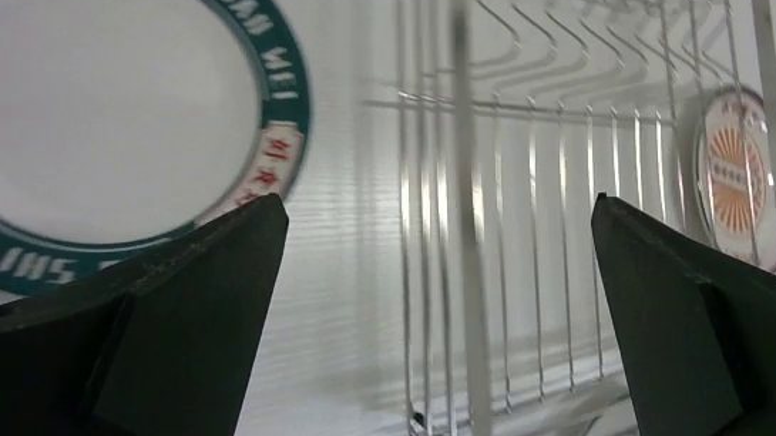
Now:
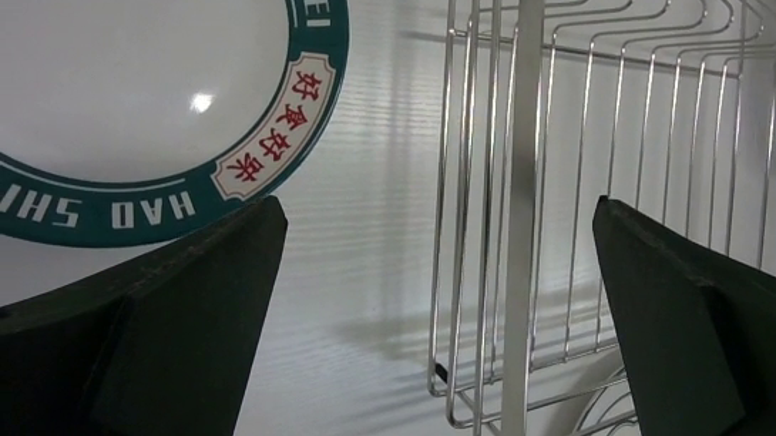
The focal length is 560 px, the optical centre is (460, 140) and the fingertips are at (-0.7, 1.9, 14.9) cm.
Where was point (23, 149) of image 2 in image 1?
[22, 217]
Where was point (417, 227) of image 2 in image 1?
[386, 278]
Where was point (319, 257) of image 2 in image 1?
[301, 308]
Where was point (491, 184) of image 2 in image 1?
[447, 233]
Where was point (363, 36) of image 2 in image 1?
[326, 107]
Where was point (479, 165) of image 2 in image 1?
[435, 216]
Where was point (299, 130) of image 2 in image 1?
[272, 188]
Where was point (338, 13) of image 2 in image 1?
[302, 85]
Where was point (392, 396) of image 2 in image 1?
out of view
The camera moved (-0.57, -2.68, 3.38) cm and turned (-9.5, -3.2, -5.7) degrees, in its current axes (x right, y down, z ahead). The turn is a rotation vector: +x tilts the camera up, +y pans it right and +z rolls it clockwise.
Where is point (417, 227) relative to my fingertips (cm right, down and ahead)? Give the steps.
Same point in image 1: (386, 278)
Lens distortion: small
Without the rotation = (386, 278) rotated by (9.5, 3.2, 5.7) degrees = (411, 176)
Disparity in y = 176 - 227 = -51 px
Pixels from centre = 176 - 140 = 36 px
Depth = (focal length · move down - pixels from centre · move ahead) / disparity = (560 · (-2.68) - 36 · 3.38) / (-51) = (-1500.8 - 121.68) / (-51) = -1622.48 / (-51) = 31.8 cm
Right of the camera = (x - centre x) · depth / focal length = (417 - 460) · 31.8 / 560 = -2.4 cm
Down from the camera = (y - centre y) · depth / focal length = (227 - 140) · 31.8 / 560 = 4.9 cm
From the fingertips = (right, down, depth) - fingertips = (-2.4, 4.9, 31.8) - (-0.7, 1.9, 14.9) = (-1.7, 3.0, 16.9) cm
Between the fingers? no
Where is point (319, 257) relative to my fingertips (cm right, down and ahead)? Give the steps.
Same point in image 1: (301, 308)
Lens distortion: small
Without the rotation = (301, 308) rotated by (9.5, 3.2, 5.7) degrees = (328, 195)
Disparity in y = 195 - 257 = -62 px
Pixels from centre = 195 - 140 = 55 px
Depth = (focal length · move down - pixels from centre · move ahead) / disparity = (560 · (-2.68) - 55 · 3.38) / (-62) = (-1500.8 - 185.9) / (-62) = -1686.7 / (-62) = 27.2 cm
Right of the camera = (x - centre x) · depth / focal length = (319 - 460) · 27.2 / 560 = -6.8 cm
Down from the camera = (y - centre y) · depth / focal length = (257 - 140) · 27.2 / 560 = 5.7 cm
From the fingertips = (right, down, depth) - fingertips = (-6.8, 5.7, 27.2) - (-0.7, 1.9, 14.9) = (-6.1, 3.8, 12.3) cm
Between the fingers? no
